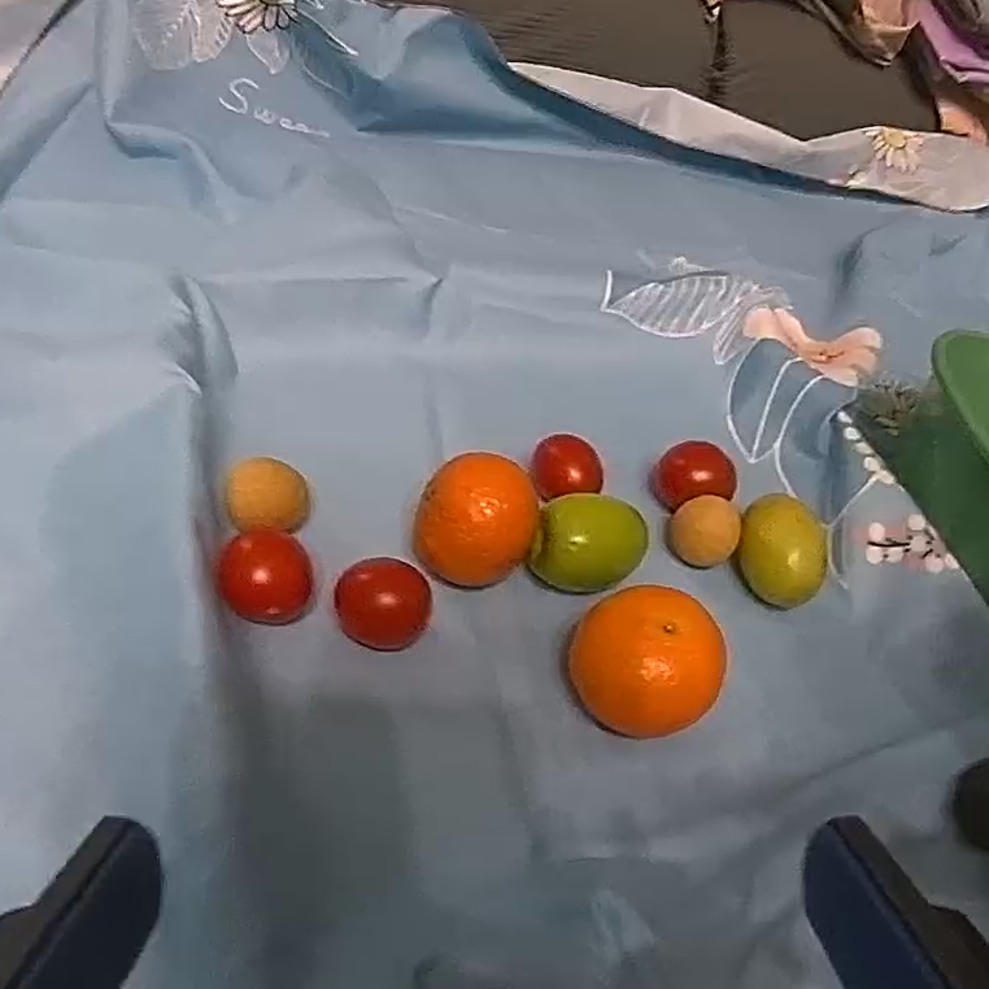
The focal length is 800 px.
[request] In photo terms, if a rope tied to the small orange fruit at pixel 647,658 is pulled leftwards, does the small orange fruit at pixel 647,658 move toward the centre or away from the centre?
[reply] toward the centre
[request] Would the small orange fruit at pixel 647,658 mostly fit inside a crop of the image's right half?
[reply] yes
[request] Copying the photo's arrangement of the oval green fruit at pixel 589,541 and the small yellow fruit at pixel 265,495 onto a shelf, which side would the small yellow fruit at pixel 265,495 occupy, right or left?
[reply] left
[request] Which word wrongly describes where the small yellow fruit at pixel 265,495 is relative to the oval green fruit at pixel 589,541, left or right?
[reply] right
